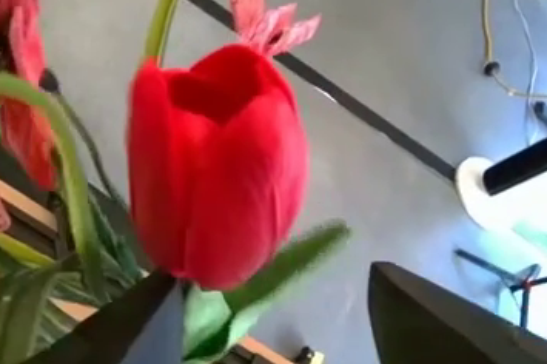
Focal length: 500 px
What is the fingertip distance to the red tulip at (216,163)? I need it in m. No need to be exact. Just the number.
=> 0.03
